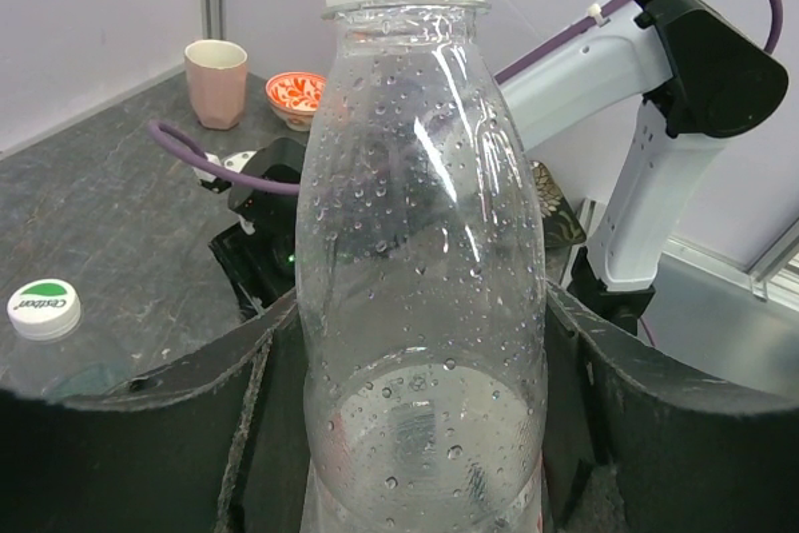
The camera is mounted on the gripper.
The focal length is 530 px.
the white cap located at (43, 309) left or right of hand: Left.
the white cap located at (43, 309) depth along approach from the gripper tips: 6.3 cm.
